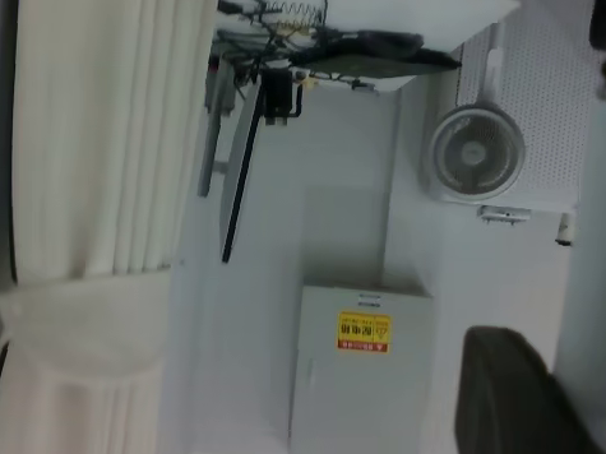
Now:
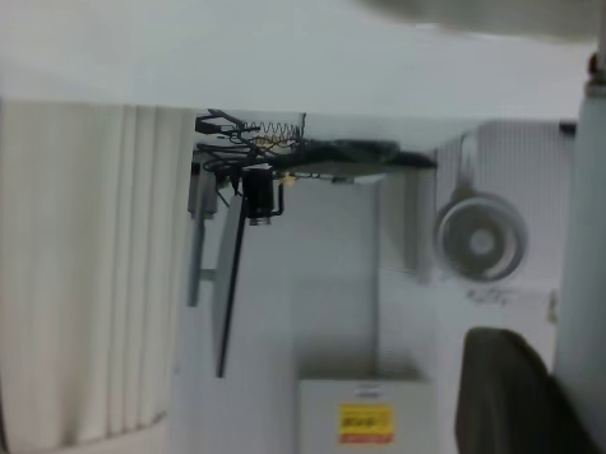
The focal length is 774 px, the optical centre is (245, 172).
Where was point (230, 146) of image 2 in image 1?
[250, 32]
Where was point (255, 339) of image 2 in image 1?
[263, 243]
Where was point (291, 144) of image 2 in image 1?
[312, 34]
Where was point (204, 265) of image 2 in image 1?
[217, 158]
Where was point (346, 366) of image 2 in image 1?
[350, 275]
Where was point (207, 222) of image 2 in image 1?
[223, 119]
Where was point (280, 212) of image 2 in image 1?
[297, 114]
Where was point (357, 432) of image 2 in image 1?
[355, 340]
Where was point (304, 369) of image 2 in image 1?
[309, 275]
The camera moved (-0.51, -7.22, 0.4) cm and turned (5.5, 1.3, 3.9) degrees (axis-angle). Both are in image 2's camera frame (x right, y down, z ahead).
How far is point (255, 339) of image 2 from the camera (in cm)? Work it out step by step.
Same point in image 1: (263, 243)
Lens distortion: small
With the camera's turn undone = (263, 243) rotated by (-5.5, -1.3, -3.9) degrees = (253, 318)
Shift in y = 318 - 339 = -21 px
Pixels from centre = 318 - 172 = 146 px
Depth = (focal length × move down - pixels from centre × move ahead) / shift = (774 × (-7.22) - 146 × 0.4) / (-21) = (-5588.28 - 58.4) / (-21) = -5646.68 / (-21) = 268.9 cm
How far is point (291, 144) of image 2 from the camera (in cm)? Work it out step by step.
Same point in image 1: (312, 34)
Lens distortion: small
With the camera's turn undone = (312, 34) rotated by (-5.5, -1.3, -3.9) degrees = (287, 106)
Shift in y = 106 - 144 = -38 px
Pixels from centre = 106 - 172 = -66 px
Depth = (focal length × move down - pixels from centre × move ahead) / shift = (774 × (-7.22) - (-66) × 0.4) / (-38) = (-5588.28 - (-26.4)) / (-38) = -5561.88 / (-38) = 146.4 cm
